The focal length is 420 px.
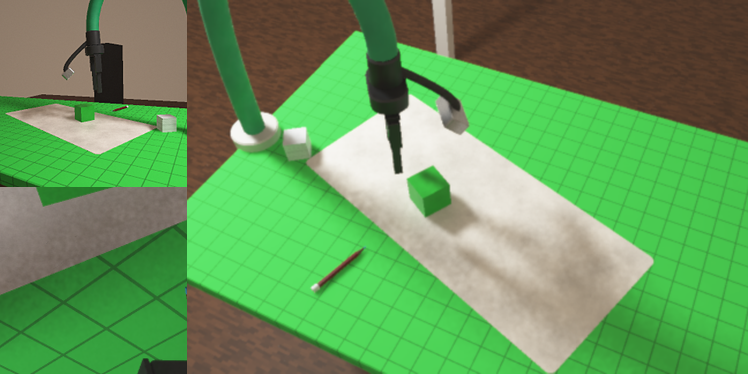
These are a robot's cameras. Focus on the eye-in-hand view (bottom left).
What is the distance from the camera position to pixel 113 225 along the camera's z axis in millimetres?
209

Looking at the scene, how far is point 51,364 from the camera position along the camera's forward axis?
0.291 meters

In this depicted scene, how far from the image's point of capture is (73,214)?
0.657 ft

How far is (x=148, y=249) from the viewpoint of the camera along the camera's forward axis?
0.224m

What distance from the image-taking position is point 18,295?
237mm
